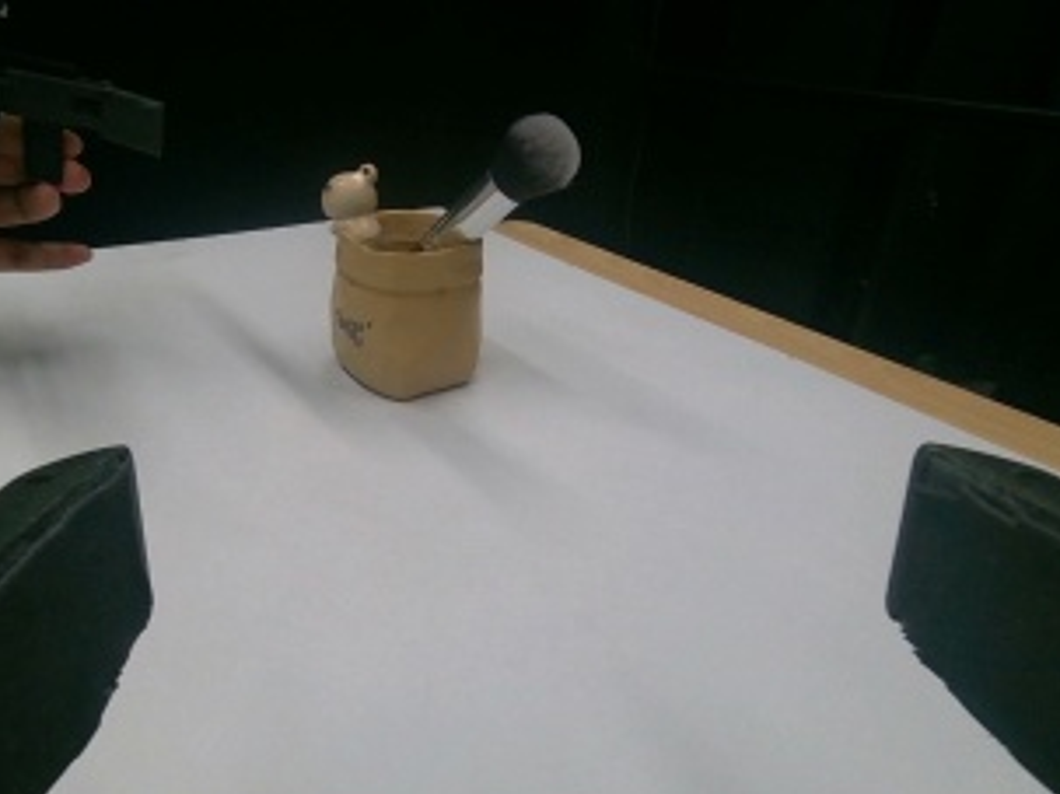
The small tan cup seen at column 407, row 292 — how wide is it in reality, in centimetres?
7 cm.
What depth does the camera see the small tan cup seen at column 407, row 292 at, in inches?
14 in.
